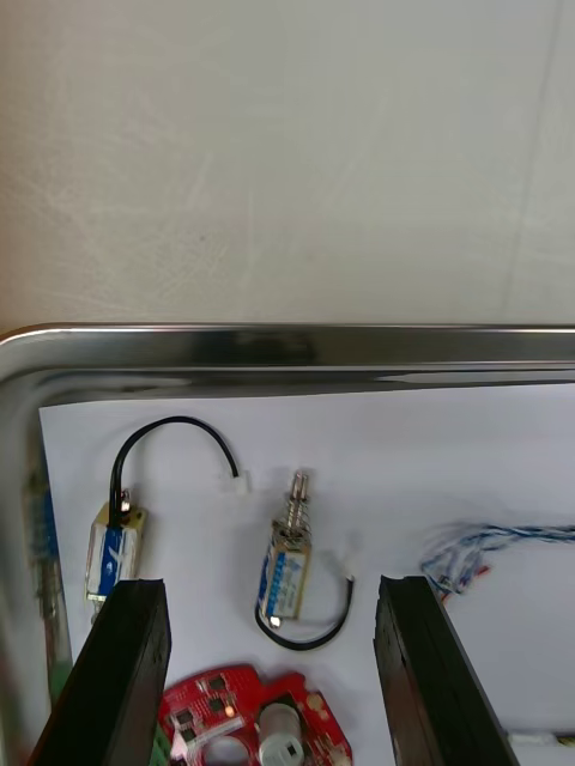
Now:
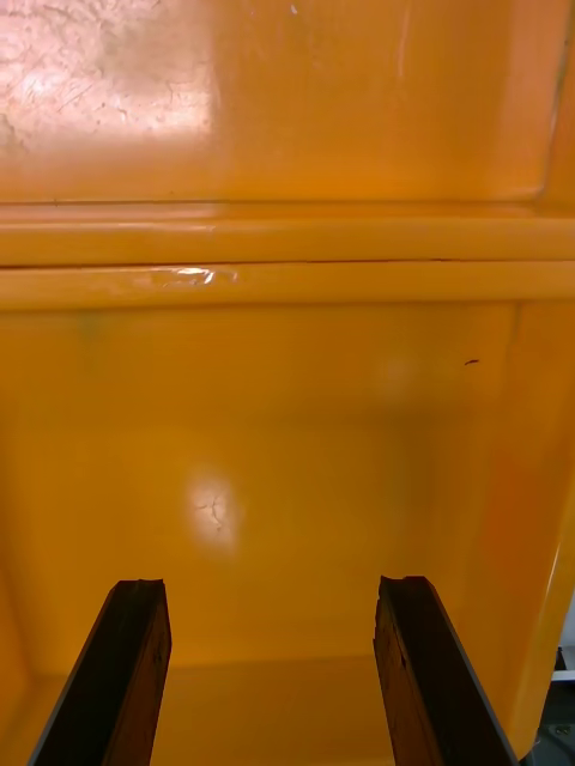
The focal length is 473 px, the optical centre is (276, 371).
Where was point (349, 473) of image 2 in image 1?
out of view
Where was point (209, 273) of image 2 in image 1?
out of view
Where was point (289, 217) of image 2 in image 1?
out of view
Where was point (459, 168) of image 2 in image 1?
out of view
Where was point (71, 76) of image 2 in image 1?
out of view
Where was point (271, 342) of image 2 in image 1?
out of view
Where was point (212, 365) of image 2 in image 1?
out of view
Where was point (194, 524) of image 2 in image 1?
out of view
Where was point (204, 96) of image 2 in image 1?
out of view
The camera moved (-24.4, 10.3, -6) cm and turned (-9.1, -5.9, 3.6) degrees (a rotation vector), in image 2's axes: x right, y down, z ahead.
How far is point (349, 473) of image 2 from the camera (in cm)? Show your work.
Same point in image 1: out of view, so can't triangulate
Depth ≈ 27.8 cm
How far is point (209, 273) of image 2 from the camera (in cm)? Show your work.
Same point in image 1: out of view, so can't triangulate
Depth ≈ 17.1 cm
